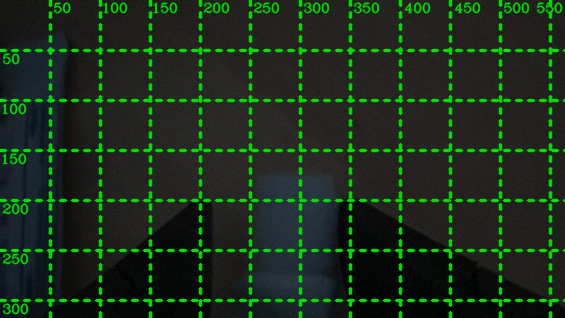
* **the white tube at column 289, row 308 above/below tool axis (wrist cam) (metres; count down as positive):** 0.016
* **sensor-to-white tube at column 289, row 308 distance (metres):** 0.108
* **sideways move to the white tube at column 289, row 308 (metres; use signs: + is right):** 0.003
